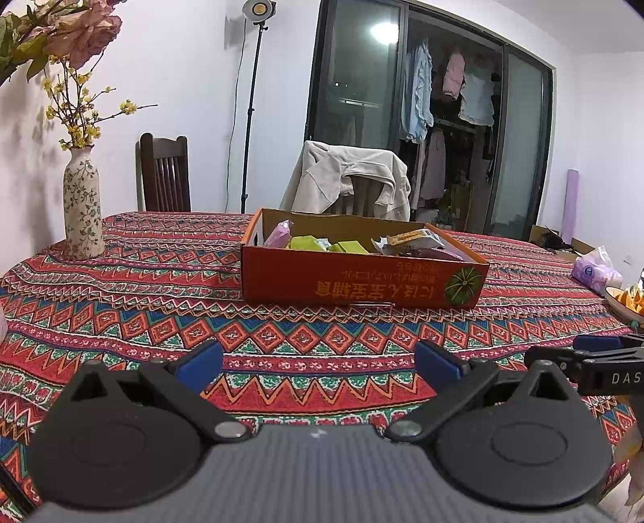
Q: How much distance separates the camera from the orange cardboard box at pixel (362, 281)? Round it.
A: 14 in
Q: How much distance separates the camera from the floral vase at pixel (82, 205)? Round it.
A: 15 in
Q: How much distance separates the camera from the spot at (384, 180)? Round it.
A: 52 in
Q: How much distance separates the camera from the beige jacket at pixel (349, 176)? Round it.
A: 53 in
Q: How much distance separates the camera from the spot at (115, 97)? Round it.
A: 22 in
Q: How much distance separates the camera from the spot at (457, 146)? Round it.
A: 139 in
